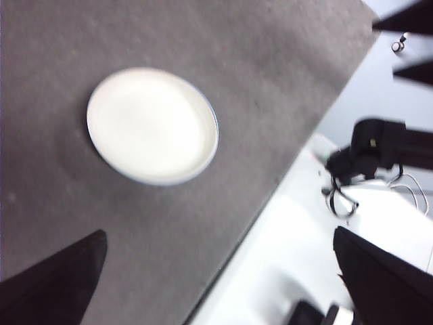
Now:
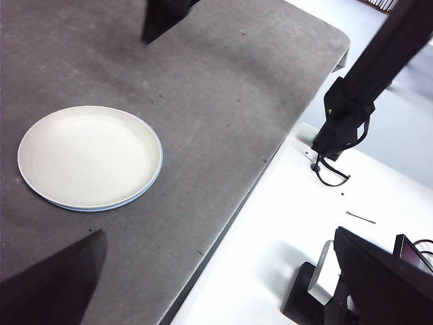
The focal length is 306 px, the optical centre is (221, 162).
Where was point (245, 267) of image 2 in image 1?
[246, 302]
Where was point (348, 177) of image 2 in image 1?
[357, 204]
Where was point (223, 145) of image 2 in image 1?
[235, 159]
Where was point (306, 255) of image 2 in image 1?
[307, 290]
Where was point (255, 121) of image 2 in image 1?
[271, 130]
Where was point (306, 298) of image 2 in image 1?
out of view
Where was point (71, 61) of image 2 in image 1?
[70, 36]
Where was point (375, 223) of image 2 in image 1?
hidden
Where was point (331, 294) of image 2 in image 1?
out of view
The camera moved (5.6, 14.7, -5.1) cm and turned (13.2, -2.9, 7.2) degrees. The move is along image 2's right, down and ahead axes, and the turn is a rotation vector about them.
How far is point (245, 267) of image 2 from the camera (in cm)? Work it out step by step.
In image 1: (246, 302)
Lens distortion: small
Without the rotation = (246, 302) rotated by (-13.2, 2.9, -7.2) degrees = (292, 394)
Disparity in y = 394 - 267 = 127 px
Pixels from centre = 394 - 162 = 232 px
Depth = (focal length * move down - pixels from centre * move ahead) / disparity = (306 * 14.7 - 232 * (-5.1)) / 127 = (4498.2 - (-1183.2)) / 127 = 5681.4 / 127 = 44.7 cm
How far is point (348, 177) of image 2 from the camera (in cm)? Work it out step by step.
In image 1: (357, 204)
Lens distortion: small
Without the rotation = (357, 204) rotated by (-13.2, 2.9, -7.2) degrees = (393, 261)
Disparity in y = 261 - 177 = 84 px
Pixels from centre = 261 - 162 = 99 px
Depth = (focal length * move down - pixels from centre * move ahead) / disparity = (306 * 14.7 - 99 * (-5.1)) / 84 = (4498.2 - (-504.9)) / 84 = 5003.1 / 84 = 59.6 cm
